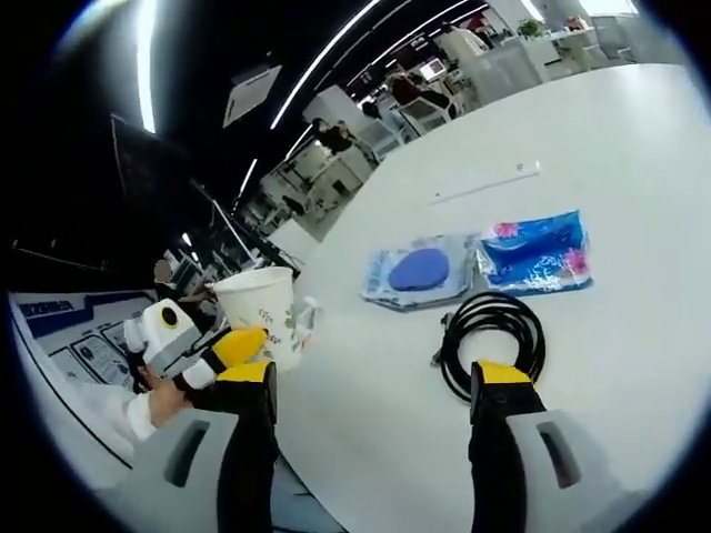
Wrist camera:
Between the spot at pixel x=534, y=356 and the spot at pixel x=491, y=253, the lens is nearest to the spot at pixel x=534, y=356.
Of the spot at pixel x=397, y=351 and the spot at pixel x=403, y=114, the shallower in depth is the spot at pixel x=397, y=351.
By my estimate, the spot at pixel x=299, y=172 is 503.6 centimetres from the camera.
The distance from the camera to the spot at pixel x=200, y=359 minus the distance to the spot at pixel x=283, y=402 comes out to -22.6 centimetres.
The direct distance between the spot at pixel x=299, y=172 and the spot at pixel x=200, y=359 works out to 551.1 centimetres.
